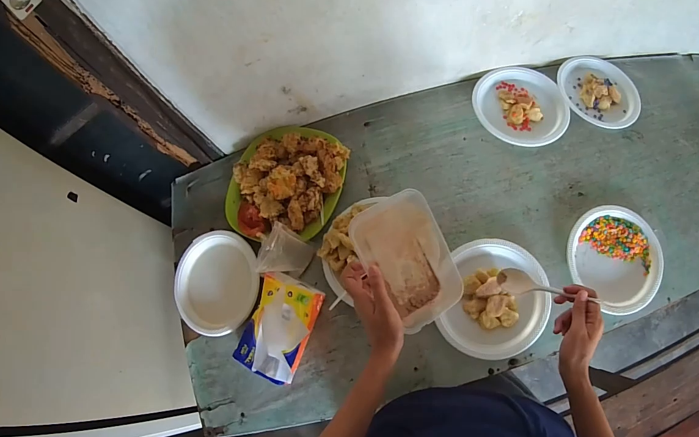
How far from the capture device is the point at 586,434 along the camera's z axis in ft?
1.06

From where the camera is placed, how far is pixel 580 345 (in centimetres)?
36.4

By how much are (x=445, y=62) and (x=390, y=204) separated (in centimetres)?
37.5

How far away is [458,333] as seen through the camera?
1.948 ft

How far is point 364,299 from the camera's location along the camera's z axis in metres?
0.46

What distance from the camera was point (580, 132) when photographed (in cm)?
67.3

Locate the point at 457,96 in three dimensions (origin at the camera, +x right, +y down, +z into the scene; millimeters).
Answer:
(227, -273, 775)

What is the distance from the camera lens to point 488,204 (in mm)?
672

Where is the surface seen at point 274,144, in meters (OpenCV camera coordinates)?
(-0.161, -0.156, 0.773)

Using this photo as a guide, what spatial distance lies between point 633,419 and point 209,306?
103.3cm

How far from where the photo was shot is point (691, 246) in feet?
1.81

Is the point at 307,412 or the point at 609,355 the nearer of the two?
the point at 307,412

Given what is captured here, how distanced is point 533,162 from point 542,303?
0.29 m

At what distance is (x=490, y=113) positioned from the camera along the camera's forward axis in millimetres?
720

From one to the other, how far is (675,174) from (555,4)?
1.512 feet

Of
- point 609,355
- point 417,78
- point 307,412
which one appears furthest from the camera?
point 609,355

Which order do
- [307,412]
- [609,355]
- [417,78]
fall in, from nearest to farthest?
[307,412] < [417,78] < [609,355]

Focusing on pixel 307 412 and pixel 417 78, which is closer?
pixel 307 412

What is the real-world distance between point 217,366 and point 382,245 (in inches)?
17.37

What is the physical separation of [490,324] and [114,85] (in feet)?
2.58

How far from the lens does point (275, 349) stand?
0.58 metres

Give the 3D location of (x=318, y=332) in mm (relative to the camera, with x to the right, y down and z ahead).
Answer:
(-59, 201, 652)

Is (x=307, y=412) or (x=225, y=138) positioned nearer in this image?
(x=307, y=412)
